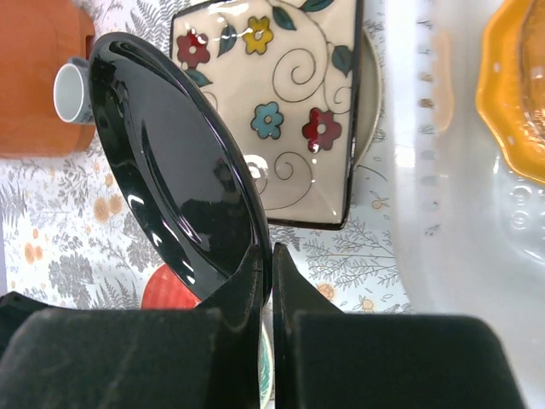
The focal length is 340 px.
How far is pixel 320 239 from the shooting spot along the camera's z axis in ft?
1.12

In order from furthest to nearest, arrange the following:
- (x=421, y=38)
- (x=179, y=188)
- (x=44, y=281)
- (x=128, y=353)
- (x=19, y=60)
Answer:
1. (x=44, y=281)
2. (x=19, y=60)
3. (x=179, y=188)
4. (x=421, y=38)
5. (x=128, y=353)

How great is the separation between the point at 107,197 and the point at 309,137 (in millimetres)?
372

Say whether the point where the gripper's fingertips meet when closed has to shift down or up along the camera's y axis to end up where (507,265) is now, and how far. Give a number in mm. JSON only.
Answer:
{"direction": "down", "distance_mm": 26}

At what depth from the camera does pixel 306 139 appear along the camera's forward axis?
29.7 cm

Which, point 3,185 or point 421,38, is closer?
point 421,38

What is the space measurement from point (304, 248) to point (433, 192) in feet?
0.68

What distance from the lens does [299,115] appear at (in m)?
0.30

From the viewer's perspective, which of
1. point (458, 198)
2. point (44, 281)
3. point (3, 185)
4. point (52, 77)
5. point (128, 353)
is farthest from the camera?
point (3, 185)

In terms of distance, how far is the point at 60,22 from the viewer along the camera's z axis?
0.46 m

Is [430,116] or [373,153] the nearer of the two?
[430,116]

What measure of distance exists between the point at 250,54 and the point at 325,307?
0.29 meters

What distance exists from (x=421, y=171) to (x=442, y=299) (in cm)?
5.9

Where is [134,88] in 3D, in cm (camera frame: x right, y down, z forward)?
(-7.0, -6.1, 16.8)

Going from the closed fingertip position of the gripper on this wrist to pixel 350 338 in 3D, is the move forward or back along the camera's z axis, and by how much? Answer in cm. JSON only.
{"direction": "back", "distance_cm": 11.6}

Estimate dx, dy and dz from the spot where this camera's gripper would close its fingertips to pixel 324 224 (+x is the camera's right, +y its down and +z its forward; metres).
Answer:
(0.046, -0.005, 0.137)

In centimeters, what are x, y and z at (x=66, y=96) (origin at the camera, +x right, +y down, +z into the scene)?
(-25.7, -13.9, 41.2)

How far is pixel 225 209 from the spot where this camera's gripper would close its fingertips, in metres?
0.04

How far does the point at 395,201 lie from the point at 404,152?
0.02 m

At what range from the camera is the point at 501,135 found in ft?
0.77

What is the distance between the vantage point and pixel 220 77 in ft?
1.11

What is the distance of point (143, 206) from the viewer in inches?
8.68

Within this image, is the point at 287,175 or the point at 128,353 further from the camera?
the point at 287,175

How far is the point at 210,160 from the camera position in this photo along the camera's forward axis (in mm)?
162

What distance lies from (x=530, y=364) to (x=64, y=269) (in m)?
0.68

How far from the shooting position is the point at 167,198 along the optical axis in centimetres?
21.1

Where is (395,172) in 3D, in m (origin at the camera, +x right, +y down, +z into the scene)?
(0.057, -0.017, 0.156)
